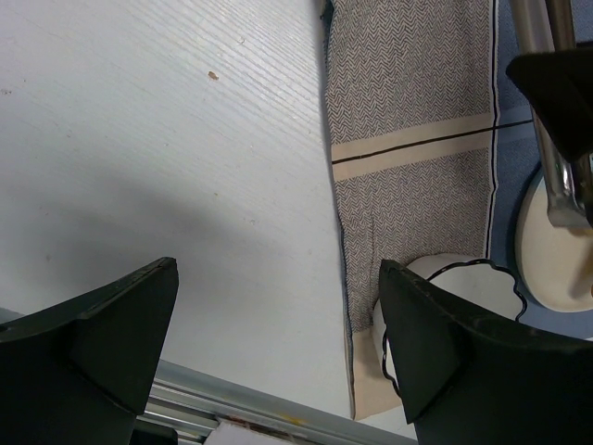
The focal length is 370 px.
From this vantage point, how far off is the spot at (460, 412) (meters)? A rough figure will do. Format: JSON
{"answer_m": 0.08}
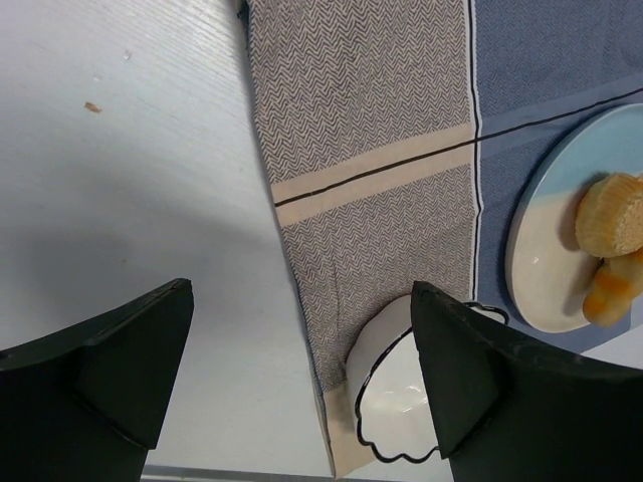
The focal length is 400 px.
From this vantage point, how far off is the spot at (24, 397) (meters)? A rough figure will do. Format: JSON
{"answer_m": 0.06}
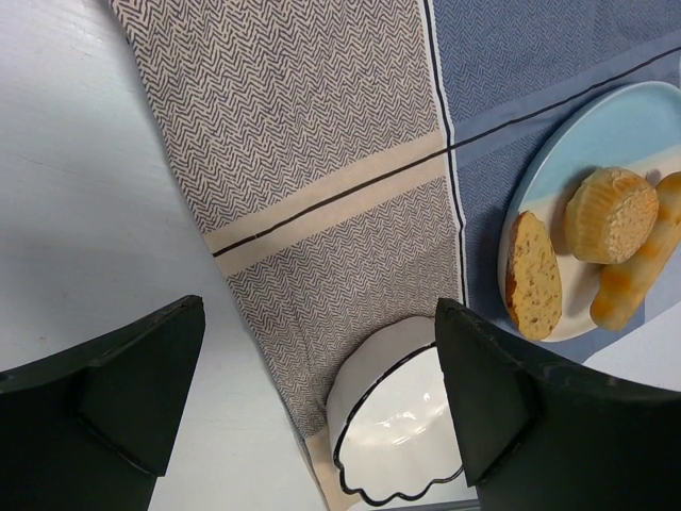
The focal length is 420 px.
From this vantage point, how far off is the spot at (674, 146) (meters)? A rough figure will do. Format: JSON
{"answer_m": 0.33}
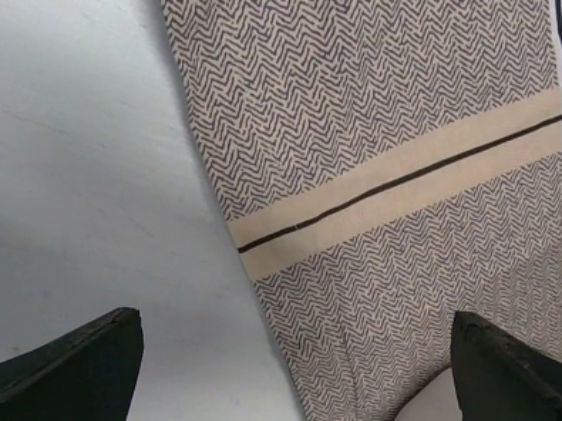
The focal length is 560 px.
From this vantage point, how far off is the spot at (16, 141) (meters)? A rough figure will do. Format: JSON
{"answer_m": 0.18}
